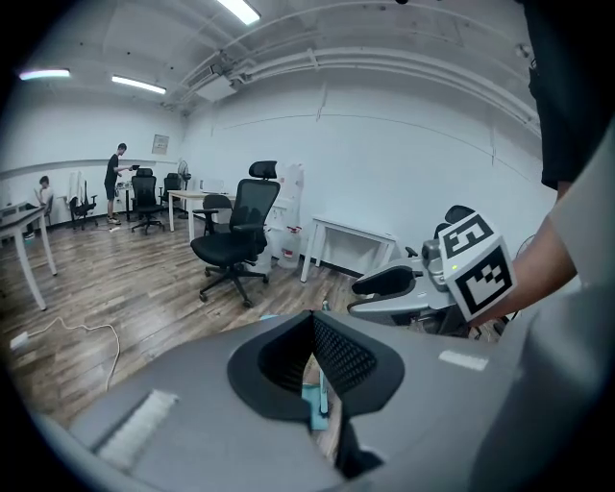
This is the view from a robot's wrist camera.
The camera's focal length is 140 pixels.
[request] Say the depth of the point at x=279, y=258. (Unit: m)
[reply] 1.881 m
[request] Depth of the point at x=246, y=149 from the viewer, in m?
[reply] 2.136 m
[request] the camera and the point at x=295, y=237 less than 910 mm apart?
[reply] No
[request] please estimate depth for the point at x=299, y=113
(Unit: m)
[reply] 1.698 m
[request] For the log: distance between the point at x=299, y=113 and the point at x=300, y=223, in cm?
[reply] 165.3 cm
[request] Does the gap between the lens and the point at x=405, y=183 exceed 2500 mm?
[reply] No
